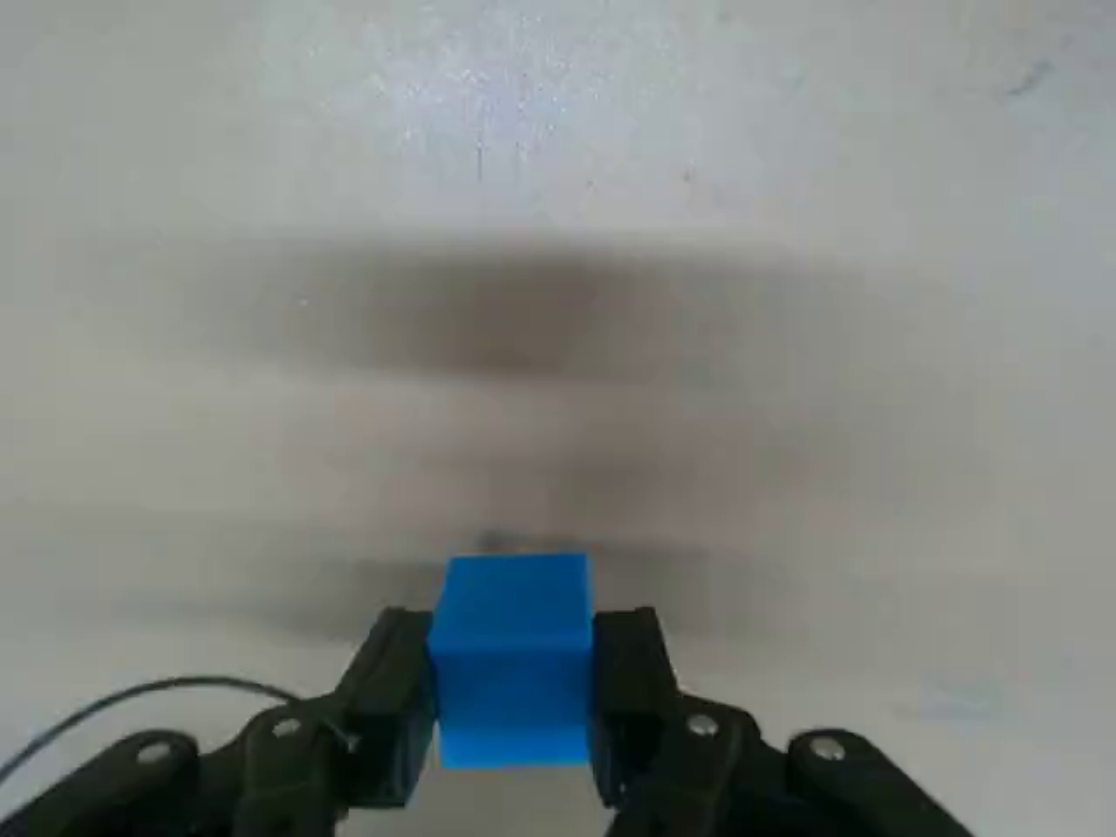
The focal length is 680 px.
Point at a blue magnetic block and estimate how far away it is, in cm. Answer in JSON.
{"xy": [511, 660], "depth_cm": 12.3}
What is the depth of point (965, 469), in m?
0.18
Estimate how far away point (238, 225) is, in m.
0.16
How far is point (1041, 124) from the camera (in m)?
0.16
